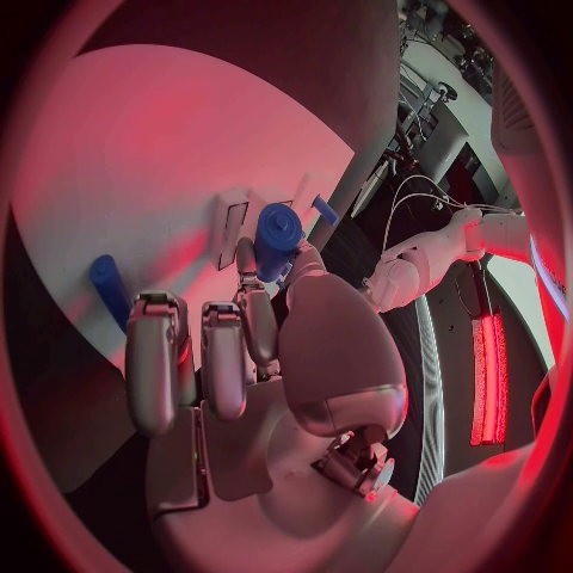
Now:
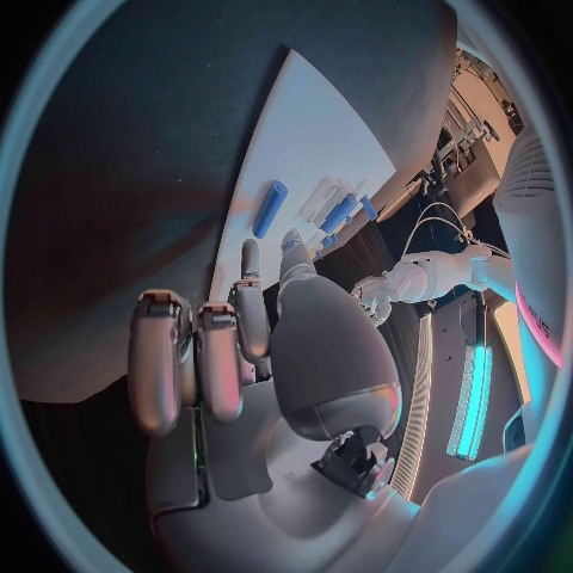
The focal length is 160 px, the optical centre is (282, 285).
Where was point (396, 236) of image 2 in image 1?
[375, 228]
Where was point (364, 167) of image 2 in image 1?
[297, 158]
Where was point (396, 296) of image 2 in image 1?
[385, 307]
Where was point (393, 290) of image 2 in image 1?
[378, 303]
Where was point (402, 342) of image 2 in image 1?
[402, 328]
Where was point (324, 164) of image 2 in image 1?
[192, 181]
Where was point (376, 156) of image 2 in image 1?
[312, 136]
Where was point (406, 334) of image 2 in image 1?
[404, 319]
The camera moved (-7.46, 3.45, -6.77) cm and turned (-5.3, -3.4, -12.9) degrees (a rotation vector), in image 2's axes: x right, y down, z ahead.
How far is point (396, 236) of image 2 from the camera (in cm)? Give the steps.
Same point in image 1: (375, 228)
Lens distortion: too large to triangulate
Estimated depth ≈ 227.2 cm
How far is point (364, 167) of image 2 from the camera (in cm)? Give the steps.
Same point in image 1: (297, 158)
Lens distortion: too large to triangulate
Estimated depth ≈ 19.0 cm
